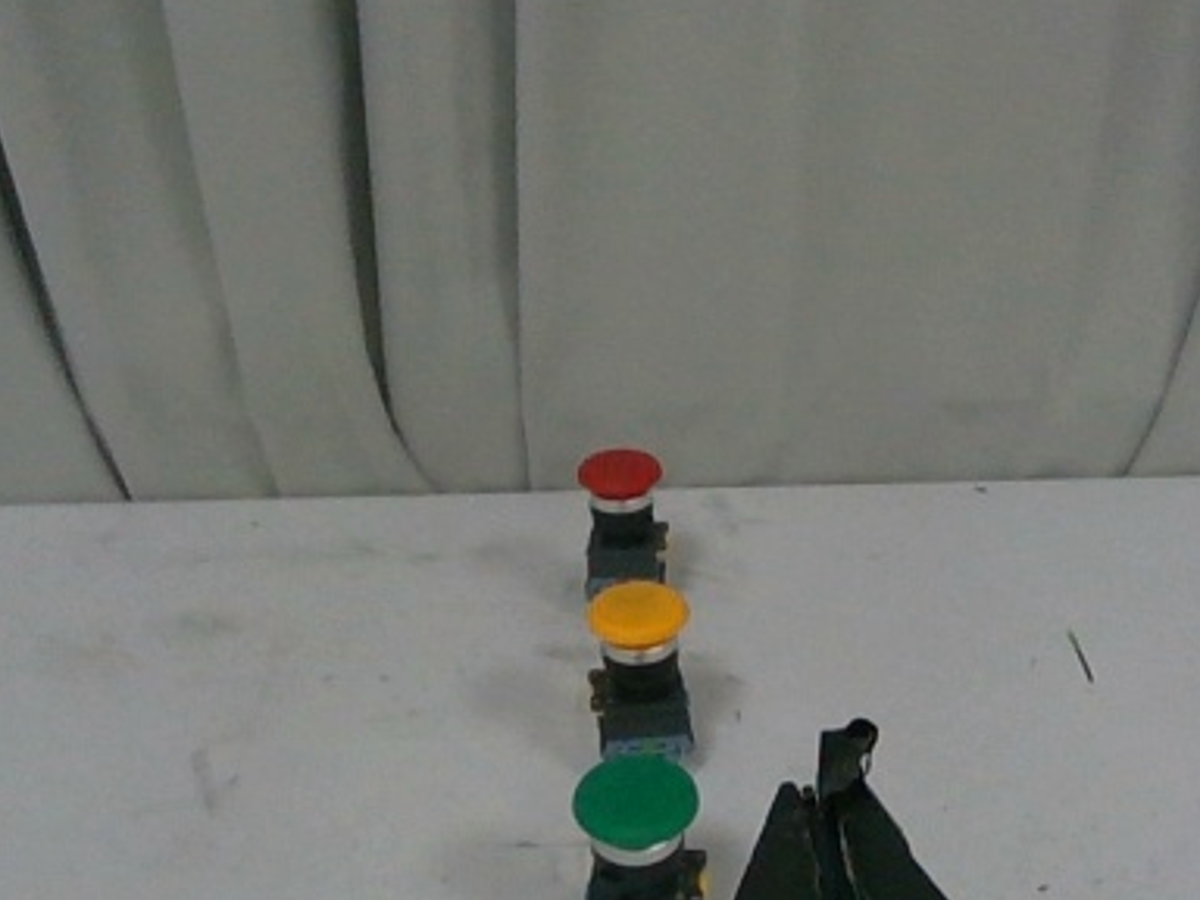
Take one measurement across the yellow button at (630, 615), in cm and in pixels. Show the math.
True size ≈ 3.6 cm
Endpoints: (589, 615), (689, 615)
Size in the image = 689 − 589 = 100 px
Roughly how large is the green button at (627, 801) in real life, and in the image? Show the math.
True size ≈ 3.7 cm
Endpoints: (573, 801), (698, 801)
Size in the image = 698 − 573 = 125 px
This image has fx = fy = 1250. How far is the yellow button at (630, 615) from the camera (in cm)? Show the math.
Distance from the camera = focal length × true size / size in the image = 1250 × 3.6 / 100 = 45.0 cm
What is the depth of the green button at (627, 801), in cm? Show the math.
Distance from the camera = focal length × true size / size in the image = 1250 × 3.7 / 125 = 37.0 cm
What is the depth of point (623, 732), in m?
0.468
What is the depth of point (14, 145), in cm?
55.3
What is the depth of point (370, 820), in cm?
47.5
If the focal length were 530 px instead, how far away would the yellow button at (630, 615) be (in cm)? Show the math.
Distance from the camera = focal length × true size / size in the image = 530 × 3.6 / 100 = 19.1 cm
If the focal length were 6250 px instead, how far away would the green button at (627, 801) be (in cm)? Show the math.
Distance from the camera = focal length × true size / size in the image = 6250 × 3.7 / 125 = 185.0 cm
